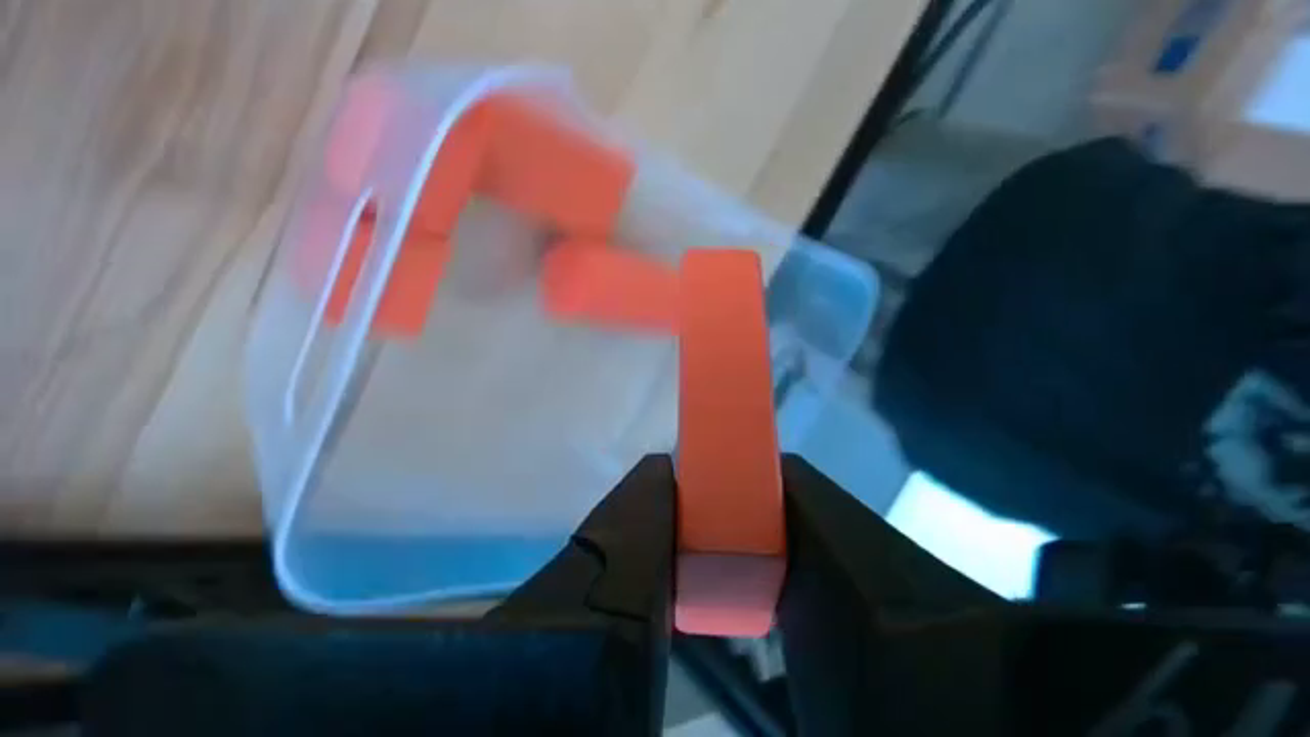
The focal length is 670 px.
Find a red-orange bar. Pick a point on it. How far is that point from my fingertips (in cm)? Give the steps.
Where the fingertips would meet: at (720, 490), depth ≈ 11.0 cm
Red-orange bar: at (721, 389), depth ≈ 9.9 cm
Ahead = object depth − fingertip depth = 9.9 − 11.0 = -1.1 cm
Right of the fingertips ≈ -0.1 cm
Down from the fingertips ≈ -1.7 cm
Distance = √(ahead² + right² + down²) = √((-1.1)² + (-0.1)² + (-1.7)²) = 2.0 cm
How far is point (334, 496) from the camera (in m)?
0.247
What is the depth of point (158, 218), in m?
0.173
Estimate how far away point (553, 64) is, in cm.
22.4
